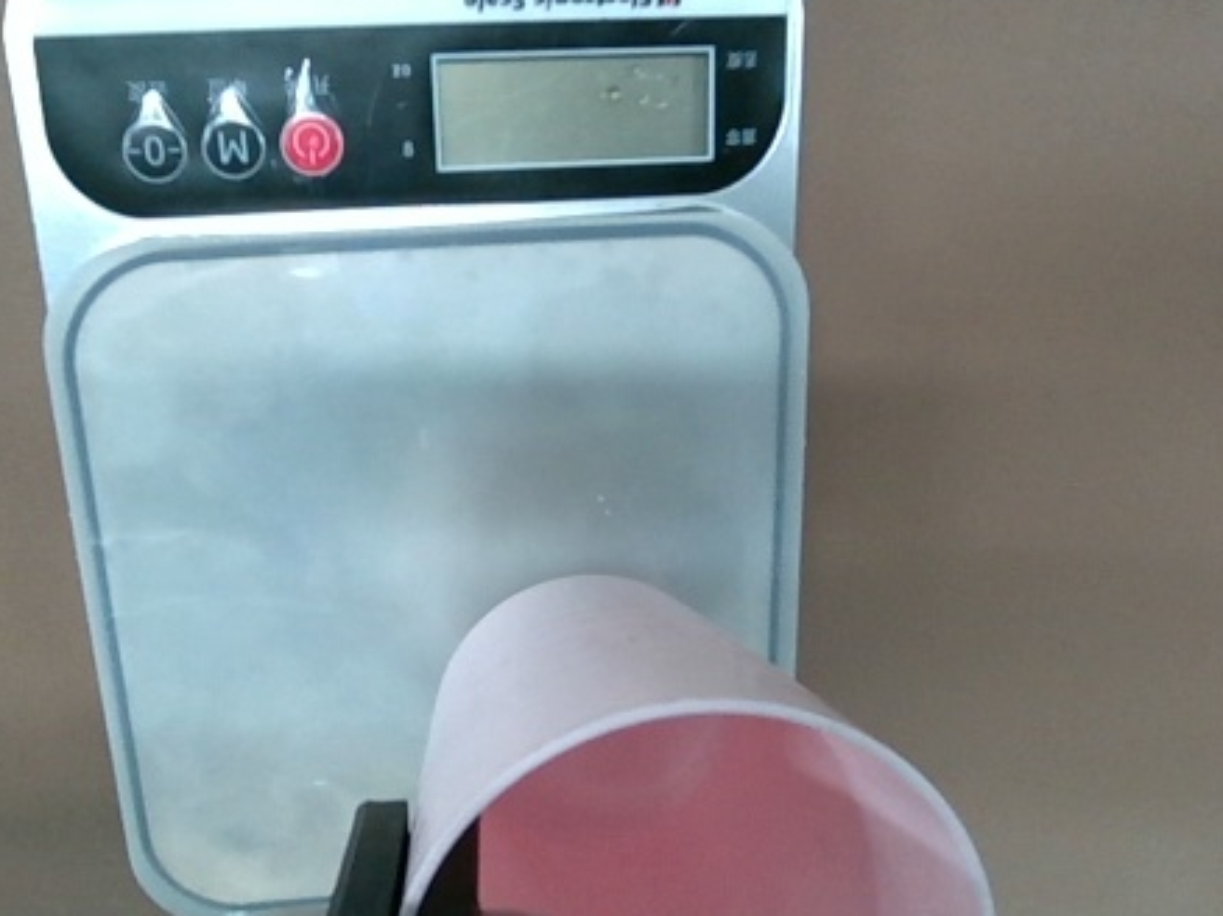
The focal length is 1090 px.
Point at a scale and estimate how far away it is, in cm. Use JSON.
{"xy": [414, 205], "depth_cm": 20.8}
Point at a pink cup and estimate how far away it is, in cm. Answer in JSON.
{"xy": [671, 800], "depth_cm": 21.5}
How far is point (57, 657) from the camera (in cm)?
25.0
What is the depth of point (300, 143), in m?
0.203
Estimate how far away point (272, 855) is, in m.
0.232
